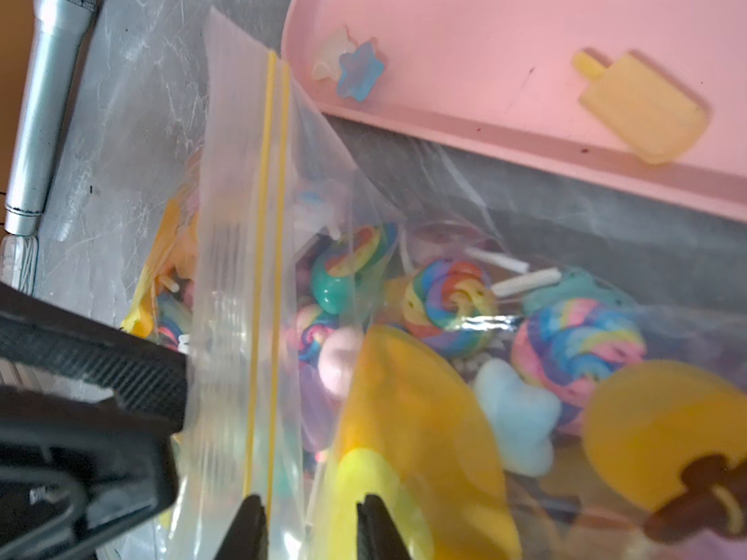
Given the silver microphone at pixel 51,74 and the candies at pixel 448,297, the closer one to the gripper is the candies.
